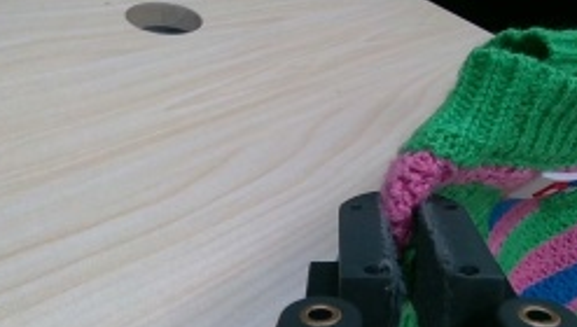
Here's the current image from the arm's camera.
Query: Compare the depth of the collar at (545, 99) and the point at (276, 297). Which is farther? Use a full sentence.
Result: Between the point at (276, 297) and the collar at (545, 99), the one that lies farther from the camera is the point at (276, 297).
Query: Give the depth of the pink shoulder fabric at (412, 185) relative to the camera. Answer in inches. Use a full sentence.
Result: The camera is separated from the pink shoulder fabric at (412, 185) by 4.2in.
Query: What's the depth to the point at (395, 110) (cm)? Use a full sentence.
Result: The estimated depth of the point at (395, 110) from the camera is 31.8cm.
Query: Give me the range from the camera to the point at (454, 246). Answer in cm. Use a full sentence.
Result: The estimated depth of the point at (454, 246) from the camera is 8.2cm.
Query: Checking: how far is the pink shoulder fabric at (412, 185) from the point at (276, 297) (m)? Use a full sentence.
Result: The direct distance between the pink shoulder fabric at (412, 185) and the point at (276, 297) works out to 0.107m.
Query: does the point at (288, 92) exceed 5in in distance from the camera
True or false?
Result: true
